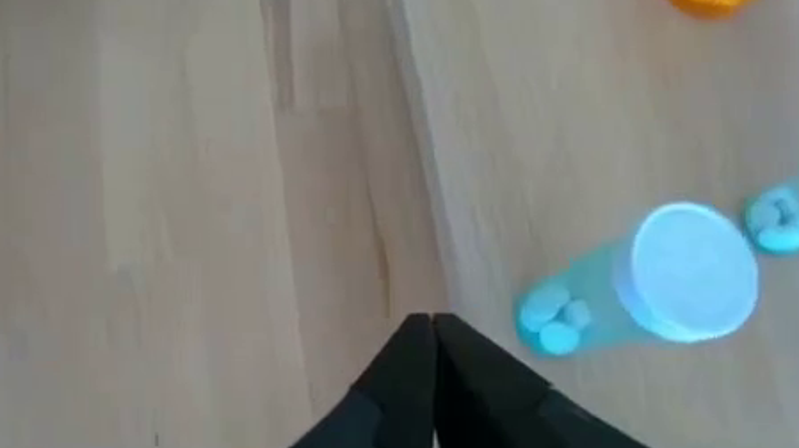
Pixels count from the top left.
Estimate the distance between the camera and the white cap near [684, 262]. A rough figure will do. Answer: 0.11 m from the camera.
